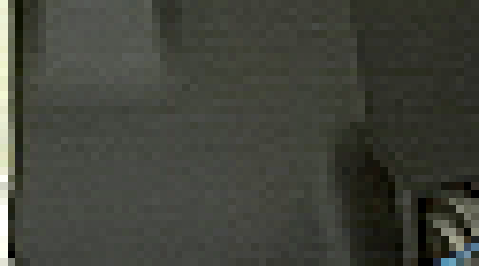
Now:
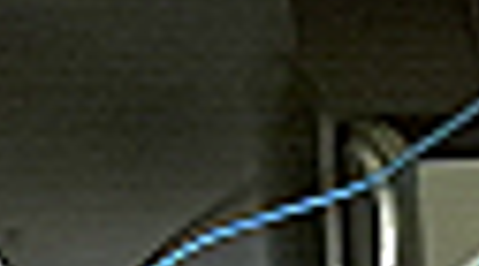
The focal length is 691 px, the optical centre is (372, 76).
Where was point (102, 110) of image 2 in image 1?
[181, 192]
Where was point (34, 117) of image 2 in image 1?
[116, 203]
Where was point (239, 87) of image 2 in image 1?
[314, 161]
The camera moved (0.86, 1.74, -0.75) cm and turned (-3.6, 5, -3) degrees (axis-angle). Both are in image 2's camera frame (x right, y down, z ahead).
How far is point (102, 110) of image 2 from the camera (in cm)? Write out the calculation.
Match in image 1: (181, 192)
Lens distortion: small
With the camera's turn undone = (181, 192) rotated by (3.6, -5, 3) degrees = (111, 139)
Disparity in y = 139 - 110 = 29 px
Pixels from centre = 139 - 76 = 63 px
Depth = (focal length × move down - pixels from centre × move ahead) / disparity = (691 × 1.74 - 63 × (-0.75)) / 29 = (1202.34 - (-47.25)) / 29 = 1249.59 / 29 = 43.1 cm
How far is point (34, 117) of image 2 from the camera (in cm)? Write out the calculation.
Match in image 1: (116, 203)
Lens distortion: small
With the camera's turn undone = (116, 203) rotated by (3.6, -5, 3) degrees = (42, 147)
Disparity in y = 147 - 117 = 30 px
Pixels from centre = 147 - 76 = 71 px
Depth = (focal length × move down - pixels from centre × move ahead) / disparity = (691 × 1.74 - 71 × (-0.75)) / 30 = (1202.34 - (-53.25)) / 30 = 1255.59 / 30 = 41.9 cm
